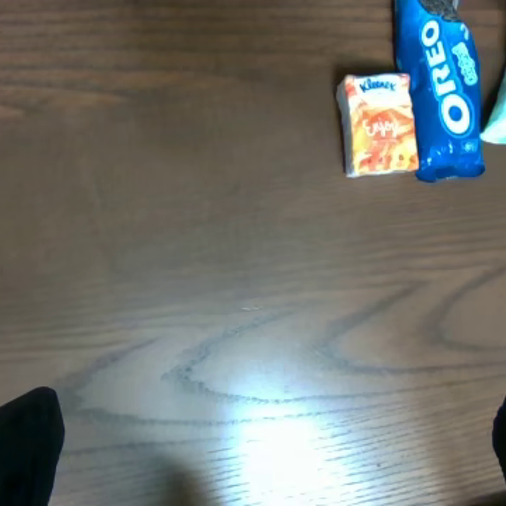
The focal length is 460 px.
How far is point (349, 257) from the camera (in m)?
0.373
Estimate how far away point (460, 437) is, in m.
0.394
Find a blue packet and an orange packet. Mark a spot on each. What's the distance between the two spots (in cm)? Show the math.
Blue packet: pixel (436, 47), depth ≈ 33.7 cm
Orange packet: pixel (374, 97), depth ≈ 33.9 cm
Offset across the image ≈ 5.9 cm
Depth offset = 33.9 - 33.7 = 0.2 cm
Total distance = √(offset across the image² + depth offset²) = √(5.9² + 0.2²) = 5.9 cm
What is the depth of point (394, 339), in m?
0.381
